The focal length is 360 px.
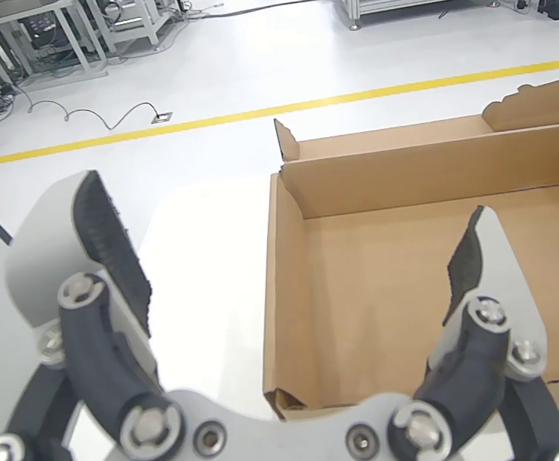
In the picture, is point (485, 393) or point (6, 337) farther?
point (6, 337)

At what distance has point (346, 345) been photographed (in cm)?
28.6

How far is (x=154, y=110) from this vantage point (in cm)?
238.7

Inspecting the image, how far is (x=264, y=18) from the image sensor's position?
3314mm

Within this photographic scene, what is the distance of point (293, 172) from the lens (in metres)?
0.37

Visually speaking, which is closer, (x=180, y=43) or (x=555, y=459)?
(x=555, y=459)

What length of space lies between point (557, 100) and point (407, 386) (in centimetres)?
34.7

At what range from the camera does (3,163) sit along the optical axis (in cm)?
227.9

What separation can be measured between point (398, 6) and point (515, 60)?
1.12m

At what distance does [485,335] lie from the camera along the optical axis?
0.261 feet

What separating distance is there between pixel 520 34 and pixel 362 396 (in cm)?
289.4

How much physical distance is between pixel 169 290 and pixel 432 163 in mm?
296

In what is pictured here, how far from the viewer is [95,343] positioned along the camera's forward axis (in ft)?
0.25

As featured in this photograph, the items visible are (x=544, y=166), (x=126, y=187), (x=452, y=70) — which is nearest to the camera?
(x=544, y=166)

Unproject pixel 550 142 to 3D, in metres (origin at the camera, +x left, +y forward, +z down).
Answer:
(-0.267, 0.334, -0.086)

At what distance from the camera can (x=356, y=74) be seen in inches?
87.83

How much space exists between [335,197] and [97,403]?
32.9cm

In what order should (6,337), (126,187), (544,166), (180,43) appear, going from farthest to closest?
(180,43) > (126,187) > (6,337) > (544,166)

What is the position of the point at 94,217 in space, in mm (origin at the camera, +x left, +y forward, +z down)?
(51, 99, -3)

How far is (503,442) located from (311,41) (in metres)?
3.01

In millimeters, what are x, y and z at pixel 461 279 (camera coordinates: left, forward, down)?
(-54, 106, 15)

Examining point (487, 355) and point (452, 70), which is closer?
point (487, 355)

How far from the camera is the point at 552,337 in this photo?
25.8 cm
